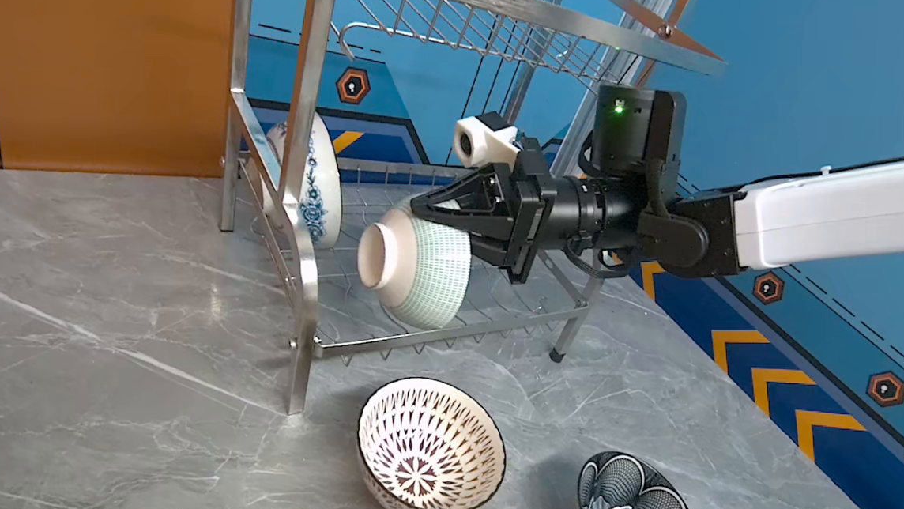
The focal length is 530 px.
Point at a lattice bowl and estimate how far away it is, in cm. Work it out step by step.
Location: (431, 441)
Endpoints: (362, 458), (501, 440)
Size in pixels = √((501 - 362)² + (458 - 440)²) = 140 px
True size ≈ 10.6 cm
Distance = focal length × true size / size in pixels = 530 × 10.6 / 140 = 40.1 cm
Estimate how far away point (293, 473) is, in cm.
38.6
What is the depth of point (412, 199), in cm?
41.1
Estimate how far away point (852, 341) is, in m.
0.727
